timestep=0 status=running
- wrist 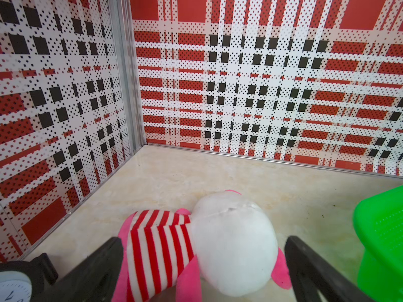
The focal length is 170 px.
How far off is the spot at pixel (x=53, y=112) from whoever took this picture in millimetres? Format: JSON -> {"value_mm": 295}
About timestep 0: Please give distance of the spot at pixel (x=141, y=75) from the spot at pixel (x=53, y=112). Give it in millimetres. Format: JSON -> {"value_mm": 245}
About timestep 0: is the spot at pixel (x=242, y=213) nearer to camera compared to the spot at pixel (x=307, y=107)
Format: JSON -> {"value": true}
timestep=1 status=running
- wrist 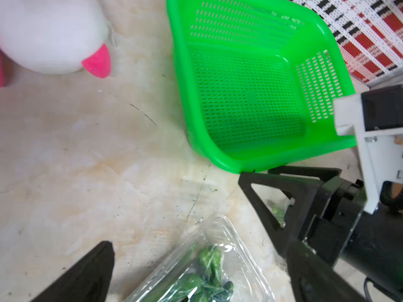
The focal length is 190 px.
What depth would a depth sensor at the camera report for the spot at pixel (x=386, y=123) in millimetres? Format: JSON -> {"value_mm": 150}
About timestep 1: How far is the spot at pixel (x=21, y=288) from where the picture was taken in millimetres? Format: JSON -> {"value_mm": 187}
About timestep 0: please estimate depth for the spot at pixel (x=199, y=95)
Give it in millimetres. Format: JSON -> {"value_mm": 483}
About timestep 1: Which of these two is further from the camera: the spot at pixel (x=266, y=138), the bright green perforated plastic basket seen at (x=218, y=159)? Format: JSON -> {"value": "spot at pixel (x=266, y=138)"}
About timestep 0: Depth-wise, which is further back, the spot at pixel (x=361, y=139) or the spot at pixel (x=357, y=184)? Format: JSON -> {"value": "spot at pixel (x=361, y=139)"}
